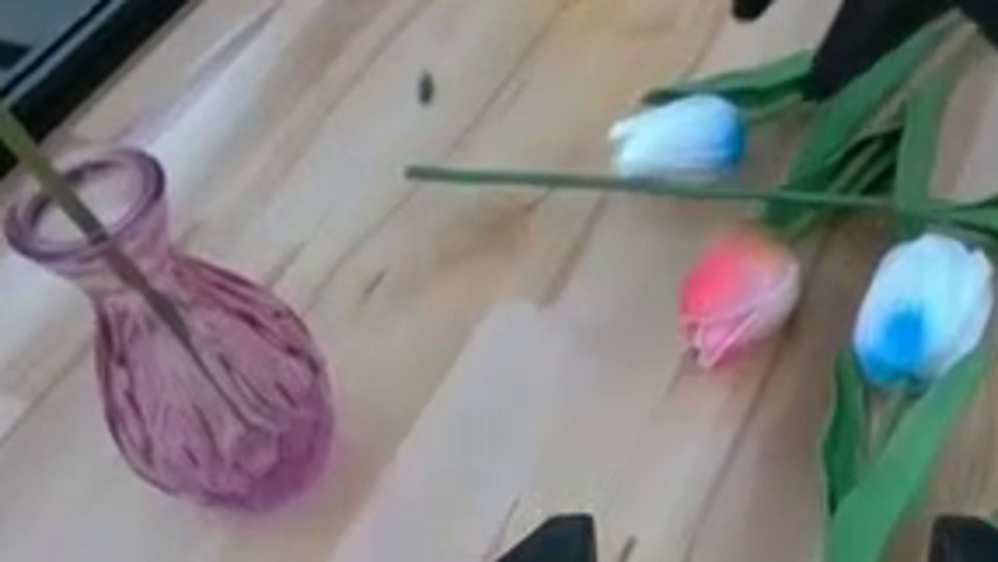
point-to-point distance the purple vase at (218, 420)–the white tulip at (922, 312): 0.194 m.
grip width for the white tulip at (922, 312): 0.033 m.
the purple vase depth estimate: 0.299 m.
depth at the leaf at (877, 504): 0.297 m.
